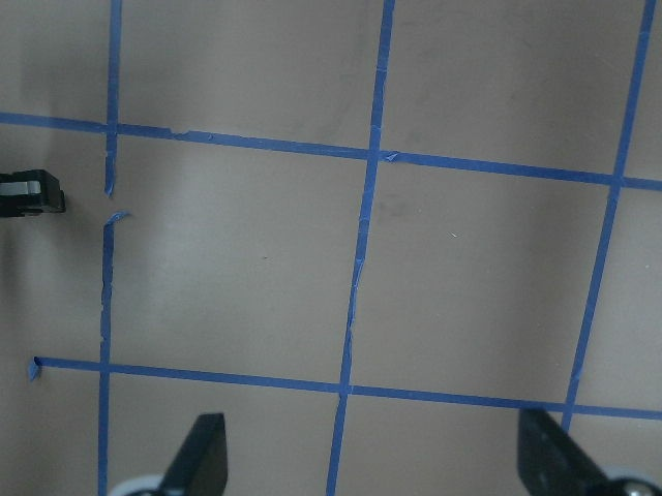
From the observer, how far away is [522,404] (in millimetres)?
499

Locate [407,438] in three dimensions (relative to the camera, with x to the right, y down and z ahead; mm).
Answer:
(78, 199, 504)

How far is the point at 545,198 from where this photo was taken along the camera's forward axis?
0.460 metres

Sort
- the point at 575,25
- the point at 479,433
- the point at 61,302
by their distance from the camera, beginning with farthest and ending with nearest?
the point at 479,433
the point at 61,302
the point at 575,25

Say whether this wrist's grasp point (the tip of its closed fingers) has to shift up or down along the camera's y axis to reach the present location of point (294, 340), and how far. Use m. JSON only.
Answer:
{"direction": "down", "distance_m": 0.033}

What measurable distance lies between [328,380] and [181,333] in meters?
0.155

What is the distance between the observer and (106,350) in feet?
1.576

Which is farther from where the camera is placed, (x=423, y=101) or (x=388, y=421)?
(x=388, y=421)

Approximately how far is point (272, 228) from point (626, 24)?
0.373 m

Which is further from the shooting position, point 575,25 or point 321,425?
point 321,425

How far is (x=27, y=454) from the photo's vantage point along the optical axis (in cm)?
50.0

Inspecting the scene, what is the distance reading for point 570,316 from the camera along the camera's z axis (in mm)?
482

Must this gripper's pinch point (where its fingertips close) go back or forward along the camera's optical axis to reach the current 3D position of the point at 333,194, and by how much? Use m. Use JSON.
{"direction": "forward", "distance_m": 0.295}

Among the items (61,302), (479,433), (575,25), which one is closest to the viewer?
(575,25)

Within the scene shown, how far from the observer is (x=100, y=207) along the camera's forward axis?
0.454 meters

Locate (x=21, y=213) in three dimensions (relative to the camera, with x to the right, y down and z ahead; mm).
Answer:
(-254, -30, 390)

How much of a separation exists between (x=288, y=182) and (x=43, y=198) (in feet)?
0.661

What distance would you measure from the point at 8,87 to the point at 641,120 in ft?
1.913

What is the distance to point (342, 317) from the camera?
1.569 ft

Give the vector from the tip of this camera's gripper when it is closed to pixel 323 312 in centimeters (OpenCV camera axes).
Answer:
(-2.1, 0.5, 31.6)

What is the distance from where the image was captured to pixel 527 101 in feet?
1.453

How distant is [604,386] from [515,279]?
153 mm

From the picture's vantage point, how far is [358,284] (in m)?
0.472

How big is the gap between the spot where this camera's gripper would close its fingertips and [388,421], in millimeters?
363

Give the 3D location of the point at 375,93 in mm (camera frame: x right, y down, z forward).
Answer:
(40, -143, 439)

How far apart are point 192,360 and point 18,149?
257mm
